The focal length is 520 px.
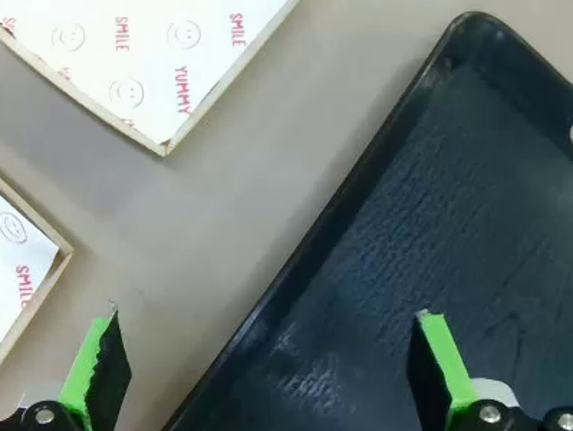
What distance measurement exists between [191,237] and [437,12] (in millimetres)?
195

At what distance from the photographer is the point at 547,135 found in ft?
0.951

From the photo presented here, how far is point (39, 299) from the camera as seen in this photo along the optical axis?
23.0 centimetres

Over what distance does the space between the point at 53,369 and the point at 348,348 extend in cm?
14.5

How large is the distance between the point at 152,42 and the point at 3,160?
99 mm

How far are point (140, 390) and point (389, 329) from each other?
12.7 centimetres

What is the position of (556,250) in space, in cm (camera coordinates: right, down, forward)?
(16.1, 2.3, 28.2)

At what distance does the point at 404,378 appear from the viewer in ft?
0.839

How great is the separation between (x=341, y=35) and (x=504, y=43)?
0.317 feet

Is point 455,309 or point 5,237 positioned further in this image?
point 455,309

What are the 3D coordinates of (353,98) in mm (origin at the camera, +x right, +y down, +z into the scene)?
(37, -62, 272)

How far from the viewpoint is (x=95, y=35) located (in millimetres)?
251

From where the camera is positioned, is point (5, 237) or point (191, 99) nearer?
point (5, 237)

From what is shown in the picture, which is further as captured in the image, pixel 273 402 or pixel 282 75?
pixel 282 75

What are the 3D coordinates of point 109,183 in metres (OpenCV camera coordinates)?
(-0.086, -0.015, 0.245)

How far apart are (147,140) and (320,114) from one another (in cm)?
9.0

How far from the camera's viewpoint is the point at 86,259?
0.239 meters

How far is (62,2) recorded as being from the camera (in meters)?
0.249

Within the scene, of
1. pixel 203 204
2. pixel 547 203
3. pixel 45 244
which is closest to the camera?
pixel 45 244

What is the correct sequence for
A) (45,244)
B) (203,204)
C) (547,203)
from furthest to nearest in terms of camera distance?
(547,203), (203,204), (45,244)

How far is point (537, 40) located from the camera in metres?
0.302

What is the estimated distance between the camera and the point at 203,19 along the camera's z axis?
262 millimetres

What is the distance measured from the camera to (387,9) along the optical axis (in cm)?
28.3
